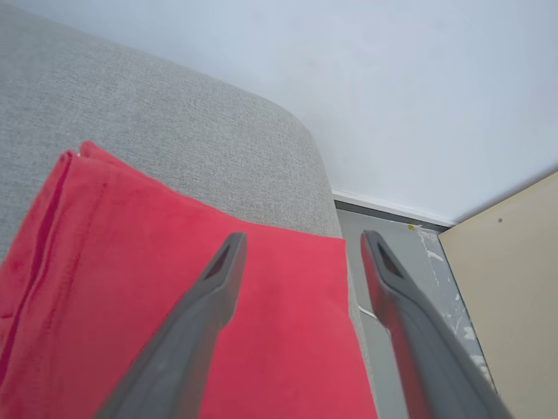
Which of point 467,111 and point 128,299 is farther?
point 467,111

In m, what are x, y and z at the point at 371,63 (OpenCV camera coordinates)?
(0.145, -0.228, 0.449)

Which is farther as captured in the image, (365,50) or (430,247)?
(430,247)

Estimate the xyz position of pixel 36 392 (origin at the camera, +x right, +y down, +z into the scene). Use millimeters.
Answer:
(-93, 70, 110)

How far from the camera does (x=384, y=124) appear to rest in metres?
0.546

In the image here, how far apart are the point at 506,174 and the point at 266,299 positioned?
825mm

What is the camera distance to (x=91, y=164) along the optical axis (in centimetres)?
14.9

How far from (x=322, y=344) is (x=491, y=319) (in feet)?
2.856

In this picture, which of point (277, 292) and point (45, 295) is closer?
point (45, 295)

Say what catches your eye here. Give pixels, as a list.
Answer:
- garment (143, 292)

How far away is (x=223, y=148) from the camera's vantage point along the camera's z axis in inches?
10.74

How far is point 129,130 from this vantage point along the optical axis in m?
0.231

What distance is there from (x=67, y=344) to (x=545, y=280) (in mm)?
965

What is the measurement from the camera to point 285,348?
0.166m

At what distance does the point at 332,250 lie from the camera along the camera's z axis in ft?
0.782

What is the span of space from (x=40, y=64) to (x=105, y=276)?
186mm

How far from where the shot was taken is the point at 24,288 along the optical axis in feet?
0.389

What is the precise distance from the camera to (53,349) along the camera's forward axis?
0.117 metres
